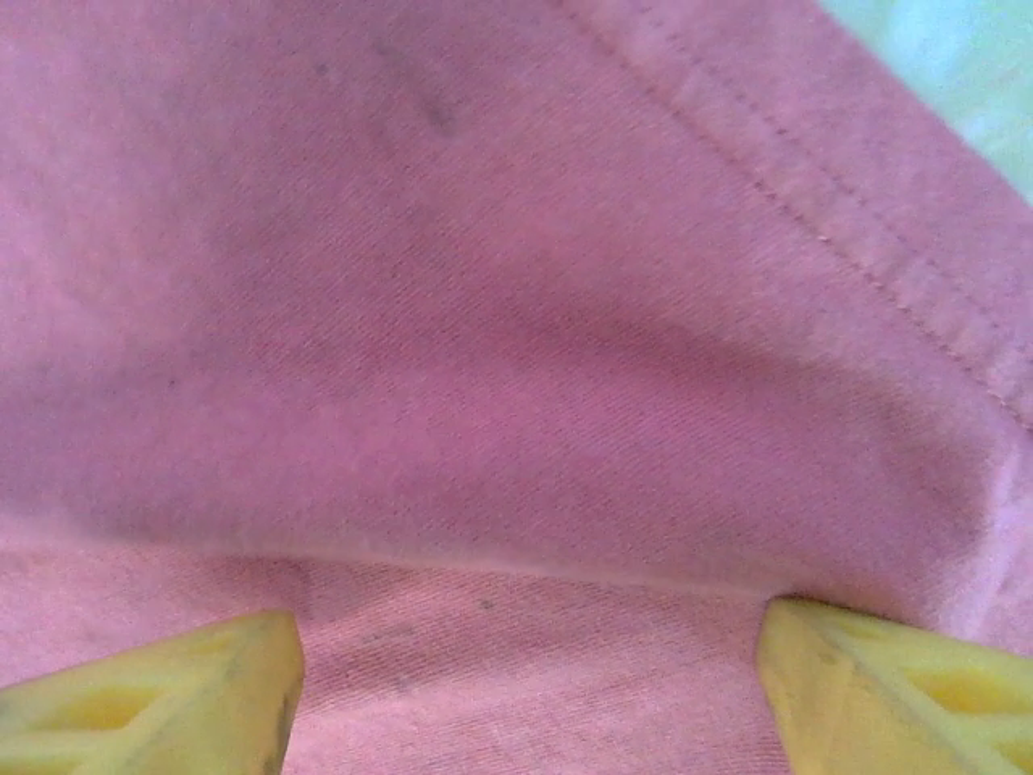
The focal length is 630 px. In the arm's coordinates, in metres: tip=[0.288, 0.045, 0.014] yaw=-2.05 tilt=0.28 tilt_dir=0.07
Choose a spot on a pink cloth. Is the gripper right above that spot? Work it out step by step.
Pink cloth: at (607, 315)
Spot straight below the gripper: (536, 620)
Offset right in the image: about 0.010 m
Offset up in the image: about 0.047 m
Image right, in the arm's axes = (cos(yaw), sin(yaw)) = (cos(-2.05), sin(-2.05)) = (-0.461, -0.887)
Image up, in the arm's axes = (-sin(yaw), cos(yaw)) = (0.887, -0.461)
Move = offset right * image right + offset up * image up = 0.010 * (-0.461, -0.887) + 0.047 * (0.887, -0.461) = (0.037, -0.031) m
Target = tip + move = (0.288, 0.045) + (0.037, -0.031) = (0.325, 0.014) m
Distance to move = sqrt(0.037^2 + (-0.031)^2) = 0.048 m
Lined up (within 0.02 m)? 0.048 >= 0.02, so no
